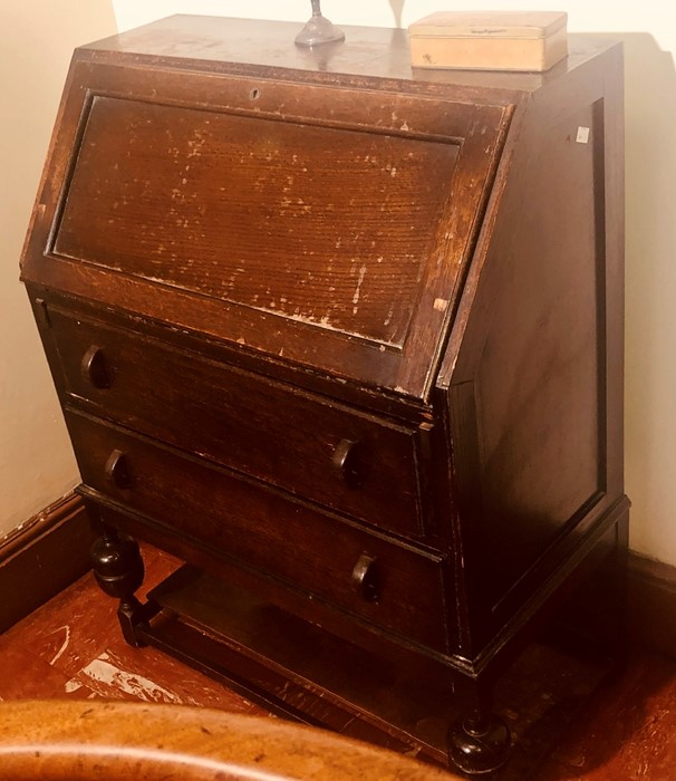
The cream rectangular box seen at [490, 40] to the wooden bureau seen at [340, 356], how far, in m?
Approx. 0.45 m

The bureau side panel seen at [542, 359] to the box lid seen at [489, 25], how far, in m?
Approx. 0.44 m

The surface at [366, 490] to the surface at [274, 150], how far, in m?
Approx. 0.47 m

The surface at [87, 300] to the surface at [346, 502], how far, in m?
Approx. 0.51 m

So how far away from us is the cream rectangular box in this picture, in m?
Approx. 1.95 m

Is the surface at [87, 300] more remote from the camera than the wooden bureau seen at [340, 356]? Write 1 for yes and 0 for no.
1

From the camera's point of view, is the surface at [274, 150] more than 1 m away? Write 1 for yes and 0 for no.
1

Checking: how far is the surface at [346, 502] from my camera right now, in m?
Approx. 2.07 m

